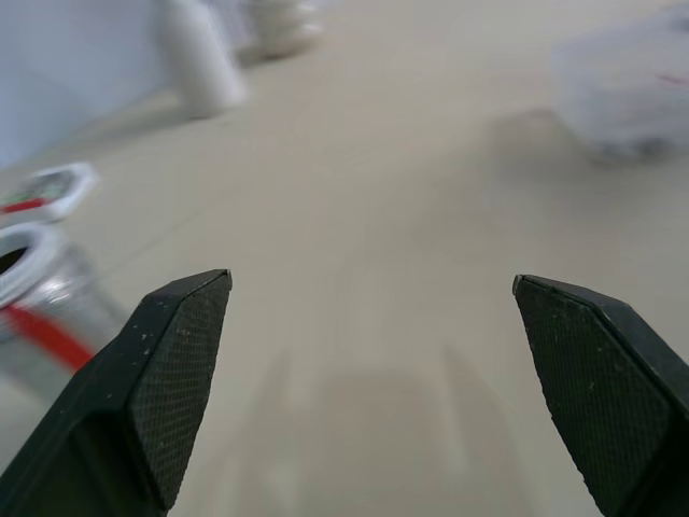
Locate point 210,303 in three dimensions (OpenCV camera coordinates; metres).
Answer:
(-0.028, 0.009, 0.089)

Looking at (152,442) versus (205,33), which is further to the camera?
(205,33)

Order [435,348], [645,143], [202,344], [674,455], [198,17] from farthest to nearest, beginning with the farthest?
[198,17] > [645,143] > [435,348] > [202,344] > [674,455]

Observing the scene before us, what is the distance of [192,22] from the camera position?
430 millimetres

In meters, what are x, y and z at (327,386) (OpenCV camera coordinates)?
(-0.008, 0.058, 0.195)

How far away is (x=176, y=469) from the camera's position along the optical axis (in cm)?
7.0

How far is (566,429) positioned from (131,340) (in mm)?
78

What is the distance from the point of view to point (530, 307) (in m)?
0.097

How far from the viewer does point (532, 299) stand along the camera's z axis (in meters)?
0.096

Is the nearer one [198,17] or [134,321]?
[134,321]

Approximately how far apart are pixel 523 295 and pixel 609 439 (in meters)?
0.039

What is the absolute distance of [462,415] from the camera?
0.547 feet

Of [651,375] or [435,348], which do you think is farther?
[435,348]

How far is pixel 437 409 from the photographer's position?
173 mm

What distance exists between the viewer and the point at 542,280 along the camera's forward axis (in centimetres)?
9.6

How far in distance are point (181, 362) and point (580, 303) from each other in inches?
2.82

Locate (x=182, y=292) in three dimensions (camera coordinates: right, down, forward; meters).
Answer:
(-0.030, 0.006, 0.078)

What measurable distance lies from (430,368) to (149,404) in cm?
14.6

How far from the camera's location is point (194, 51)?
45.0cm

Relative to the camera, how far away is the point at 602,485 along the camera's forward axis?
6.8 cm

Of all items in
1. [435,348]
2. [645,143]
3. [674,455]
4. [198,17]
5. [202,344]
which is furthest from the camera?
[198,17]

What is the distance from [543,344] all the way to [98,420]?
0.268 feet
